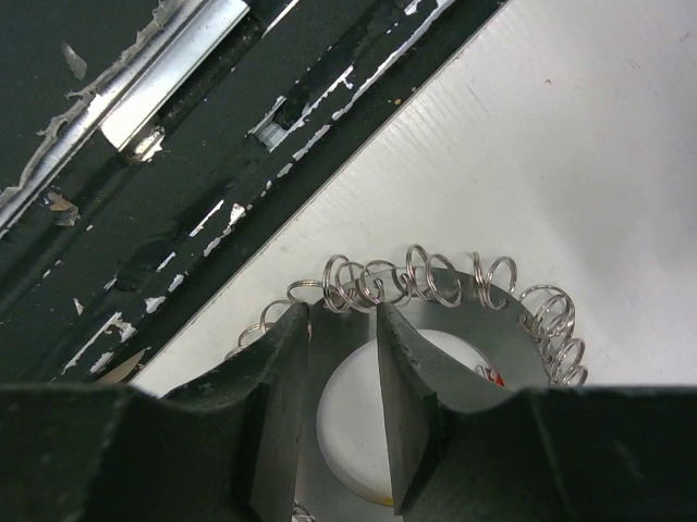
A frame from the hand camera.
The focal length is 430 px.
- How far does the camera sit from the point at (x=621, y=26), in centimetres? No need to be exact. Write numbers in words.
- sixteen centimetres
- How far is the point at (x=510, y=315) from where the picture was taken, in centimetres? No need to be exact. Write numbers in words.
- eighteen centimetres
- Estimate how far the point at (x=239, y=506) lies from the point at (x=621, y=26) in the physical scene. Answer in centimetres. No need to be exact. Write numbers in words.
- twenty-one centimetres
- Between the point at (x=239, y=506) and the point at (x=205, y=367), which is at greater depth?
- the point at (x=205, y=367)
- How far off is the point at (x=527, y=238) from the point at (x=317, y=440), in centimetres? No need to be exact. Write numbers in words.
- thirteen centimetres
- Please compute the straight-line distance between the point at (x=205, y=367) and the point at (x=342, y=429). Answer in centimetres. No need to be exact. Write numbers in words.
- seven centimetres
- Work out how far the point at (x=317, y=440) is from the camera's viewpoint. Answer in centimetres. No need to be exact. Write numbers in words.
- nineteen centimetres
